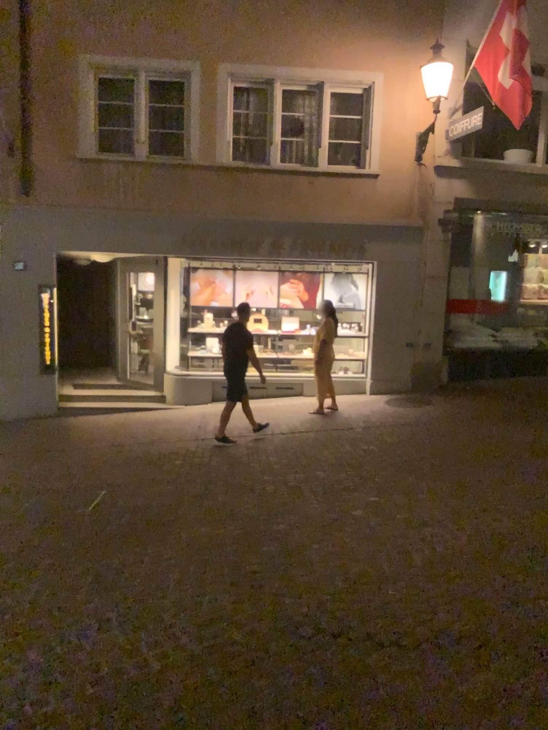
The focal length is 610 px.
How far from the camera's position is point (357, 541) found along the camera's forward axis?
4.18 meters

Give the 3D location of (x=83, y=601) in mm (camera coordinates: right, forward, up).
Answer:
(-1081, 3475, -1393)

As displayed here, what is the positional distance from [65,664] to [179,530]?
5.73 feet

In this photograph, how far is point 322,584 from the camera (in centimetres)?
356

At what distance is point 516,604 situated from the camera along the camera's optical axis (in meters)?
3.22

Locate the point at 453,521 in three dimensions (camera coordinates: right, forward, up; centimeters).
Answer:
(131, 443, -120)

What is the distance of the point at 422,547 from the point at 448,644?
3.79 feet

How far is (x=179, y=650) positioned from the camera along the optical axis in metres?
2.93

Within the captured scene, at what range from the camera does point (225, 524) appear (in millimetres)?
4641

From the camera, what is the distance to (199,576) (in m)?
3.75

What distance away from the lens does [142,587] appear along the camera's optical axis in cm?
362

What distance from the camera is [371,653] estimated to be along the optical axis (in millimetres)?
2834

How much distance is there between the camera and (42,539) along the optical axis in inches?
177

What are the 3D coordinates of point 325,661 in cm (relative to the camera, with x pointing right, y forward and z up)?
(24, 278, -139)
